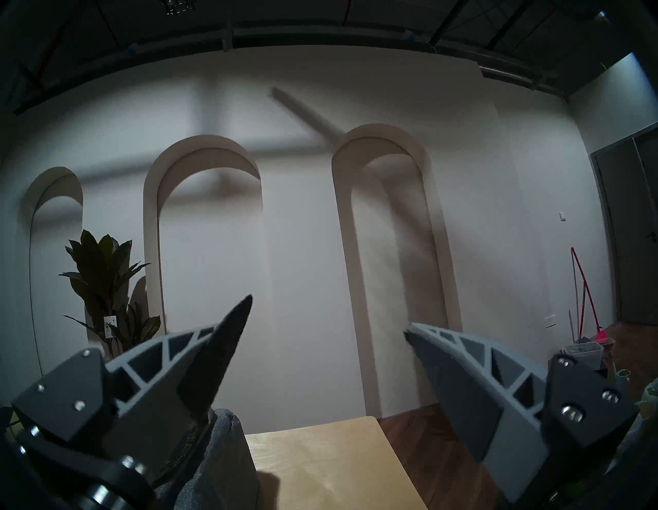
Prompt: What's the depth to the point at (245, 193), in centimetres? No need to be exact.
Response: 181cm

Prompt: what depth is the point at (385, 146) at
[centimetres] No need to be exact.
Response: 200cm

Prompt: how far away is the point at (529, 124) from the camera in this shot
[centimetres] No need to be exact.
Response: 229cm

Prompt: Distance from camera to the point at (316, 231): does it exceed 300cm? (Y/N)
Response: N

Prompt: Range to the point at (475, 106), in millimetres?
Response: 1976mm

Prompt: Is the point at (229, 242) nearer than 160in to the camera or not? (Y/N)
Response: Y

